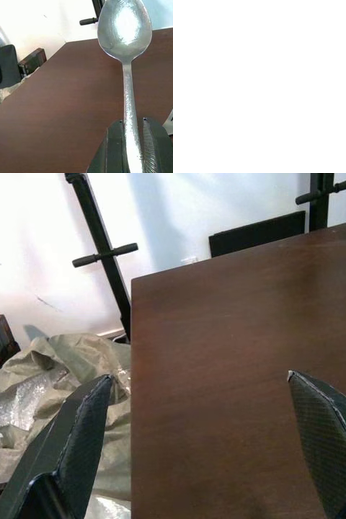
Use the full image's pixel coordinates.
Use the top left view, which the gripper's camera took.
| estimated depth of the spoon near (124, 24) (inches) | 5.9 |
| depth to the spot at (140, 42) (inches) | 5.9 |
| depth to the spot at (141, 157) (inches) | 3.1 |
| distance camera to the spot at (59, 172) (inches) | 8.5 |
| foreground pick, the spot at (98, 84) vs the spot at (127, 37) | spot at (127, 37) |
